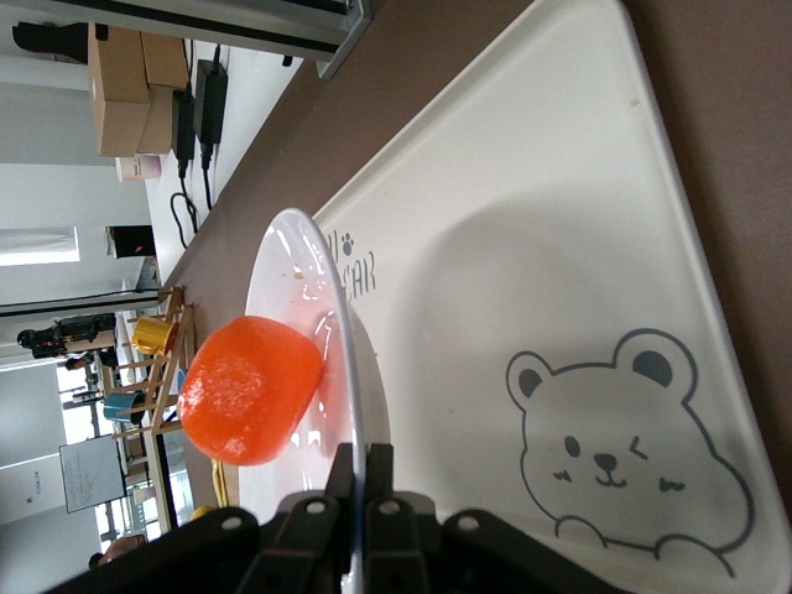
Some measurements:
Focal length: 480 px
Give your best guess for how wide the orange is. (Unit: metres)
approx. 0.052m
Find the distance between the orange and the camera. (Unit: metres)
approx. 0.197m
